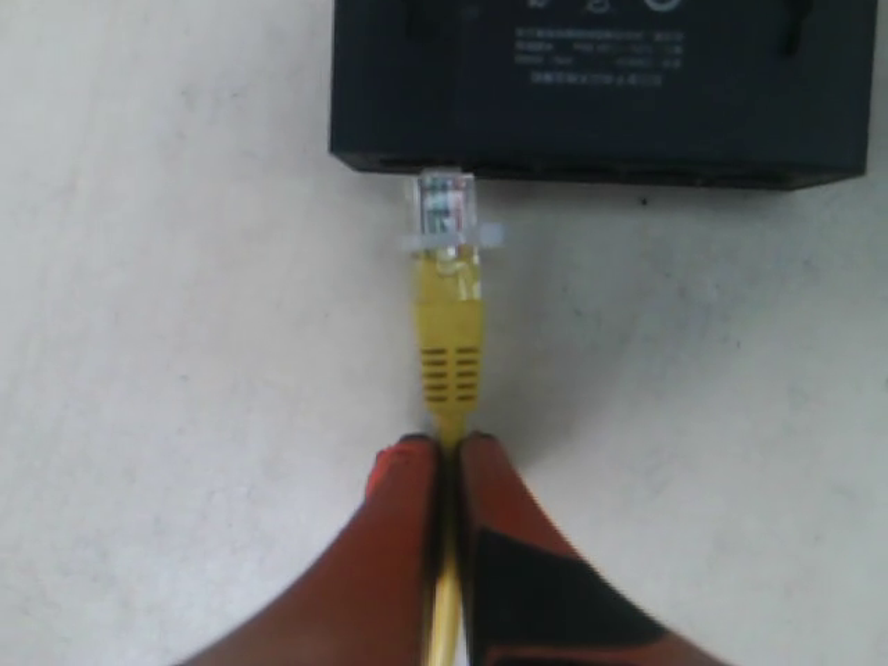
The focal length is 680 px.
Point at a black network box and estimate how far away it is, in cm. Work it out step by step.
Position in the image: (726, 93)
Endpoints: (332, 94), (869, 94)
Apparent size = 869 − 332 = 537 px
Physical size ≈ 8.0 cm
Depth = focal length × physical size / apparent size = 680 × 8.0 / 537 = 10.1 cm
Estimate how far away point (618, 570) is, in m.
0.129
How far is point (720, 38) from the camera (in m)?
0.101
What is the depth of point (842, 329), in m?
0.125
